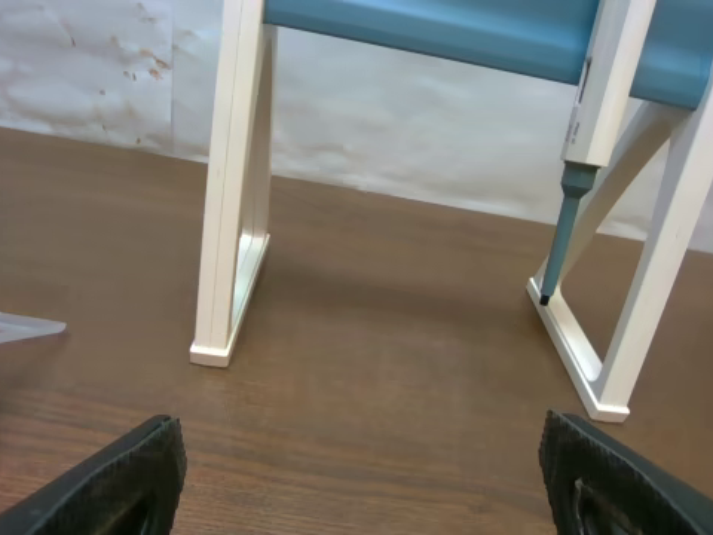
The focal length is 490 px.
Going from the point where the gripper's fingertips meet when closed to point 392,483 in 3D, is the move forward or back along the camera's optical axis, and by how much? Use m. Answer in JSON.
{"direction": "forward", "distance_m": 0.184}

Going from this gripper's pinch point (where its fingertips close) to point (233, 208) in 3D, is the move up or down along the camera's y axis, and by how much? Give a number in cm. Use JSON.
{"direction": "up", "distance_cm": 7.1}

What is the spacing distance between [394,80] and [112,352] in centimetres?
42.2

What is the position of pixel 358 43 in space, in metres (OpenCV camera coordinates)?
(0.003, -0.253, 0.552)

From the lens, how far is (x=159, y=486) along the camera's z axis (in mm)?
87

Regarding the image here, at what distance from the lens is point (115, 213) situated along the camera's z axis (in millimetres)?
477

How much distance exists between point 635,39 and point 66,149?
58.4 cm

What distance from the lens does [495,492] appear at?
287mm

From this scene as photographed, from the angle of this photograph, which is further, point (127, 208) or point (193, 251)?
point (127, 208)

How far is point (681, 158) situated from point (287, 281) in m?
0.307

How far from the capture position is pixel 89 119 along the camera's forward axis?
593 mm

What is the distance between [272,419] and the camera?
0.305 metres

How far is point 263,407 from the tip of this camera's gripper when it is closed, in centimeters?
23.0

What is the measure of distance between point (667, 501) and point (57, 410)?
0.313m

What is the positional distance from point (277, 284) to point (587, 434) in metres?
0.360

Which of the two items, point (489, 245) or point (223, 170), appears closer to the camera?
point (223, 170)

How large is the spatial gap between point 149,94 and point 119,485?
594 millimetres

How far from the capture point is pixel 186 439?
28.3 centimetres

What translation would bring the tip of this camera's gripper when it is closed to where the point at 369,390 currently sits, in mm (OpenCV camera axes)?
(7, 50, 242)

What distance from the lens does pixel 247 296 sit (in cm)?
38.3

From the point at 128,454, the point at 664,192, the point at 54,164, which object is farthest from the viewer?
the point at 54,164

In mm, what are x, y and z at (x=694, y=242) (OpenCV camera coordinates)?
(469, -34, 664)

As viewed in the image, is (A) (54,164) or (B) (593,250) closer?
(A) (54,164)

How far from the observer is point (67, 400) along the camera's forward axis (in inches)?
11.44

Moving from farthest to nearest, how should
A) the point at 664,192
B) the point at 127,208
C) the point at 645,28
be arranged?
the point at 127,208
the point at 664,192
the point at 645,28

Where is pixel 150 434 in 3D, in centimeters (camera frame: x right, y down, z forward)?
(-3.7, 3.0, 8.7)

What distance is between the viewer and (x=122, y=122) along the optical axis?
23.38 inches
